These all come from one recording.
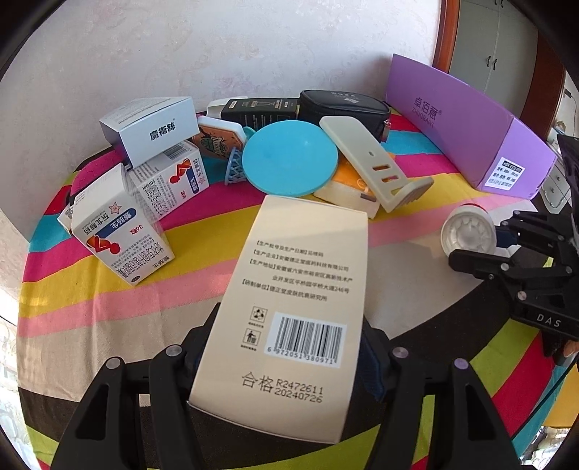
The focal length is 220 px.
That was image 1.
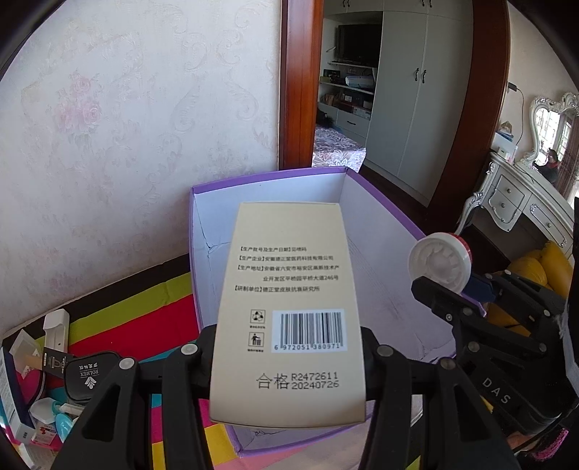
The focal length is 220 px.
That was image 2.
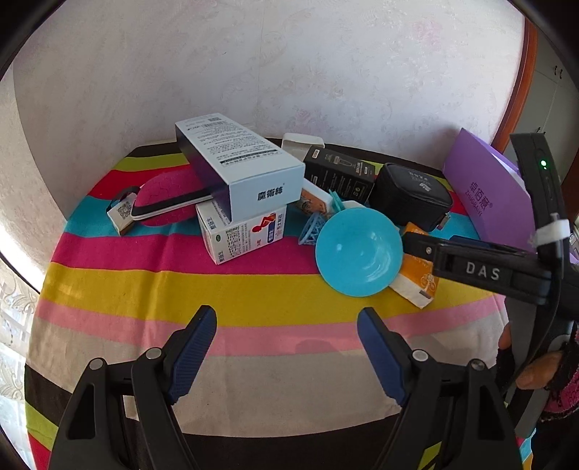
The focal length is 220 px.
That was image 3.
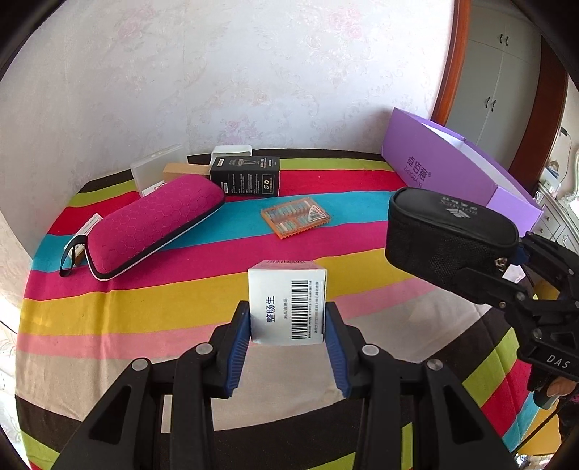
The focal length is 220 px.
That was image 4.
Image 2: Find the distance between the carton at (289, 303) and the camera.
8.8 centimeters

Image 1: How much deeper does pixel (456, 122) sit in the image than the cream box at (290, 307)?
11.5 centimeters

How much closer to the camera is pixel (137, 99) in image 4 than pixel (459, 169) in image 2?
87.0 centimeters

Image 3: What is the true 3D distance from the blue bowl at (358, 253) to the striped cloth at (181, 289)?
14.4 centimeters

